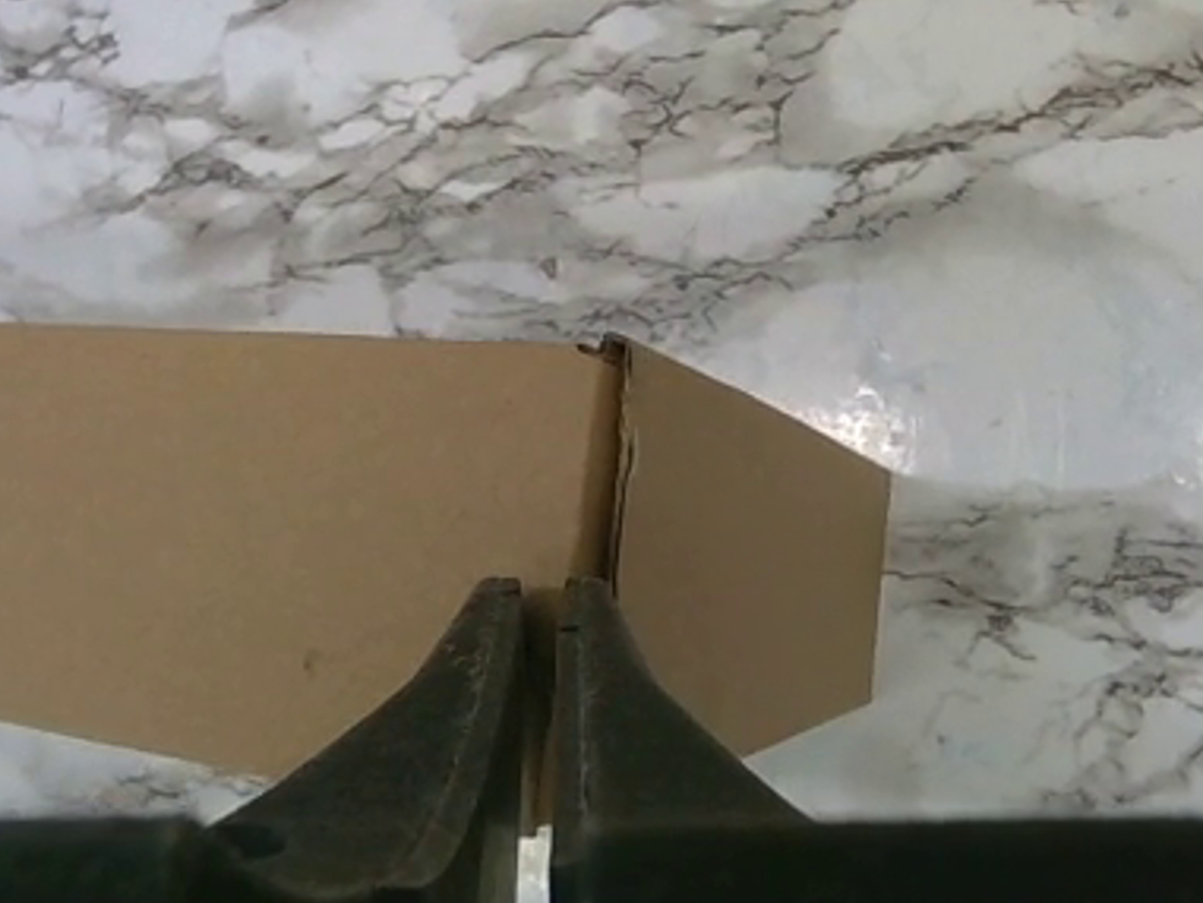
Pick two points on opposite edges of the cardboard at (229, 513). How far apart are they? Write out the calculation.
Physical size ≈ 6.0 cm
Endpoints: (221, 767), (236, 334)
Size in the image = √((236 − 221)² + (767 − 334)²) = 433 px
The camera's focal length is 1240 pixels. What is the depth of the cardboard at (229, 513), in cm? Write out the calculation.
Depth = focal length × physical size / size in the image = 1240 × 6.0 / 433 = 17.2 cm
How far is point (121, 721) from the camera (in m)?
0.170
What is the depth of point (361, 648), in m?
0.158
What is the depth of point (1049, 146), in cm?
31.1
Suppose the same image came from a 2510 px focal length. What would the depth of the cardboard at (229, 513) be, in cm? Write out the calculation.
Depth = focal length × physical size / size in the image = 2510 × 6.0 / 433 = 34.8 cm
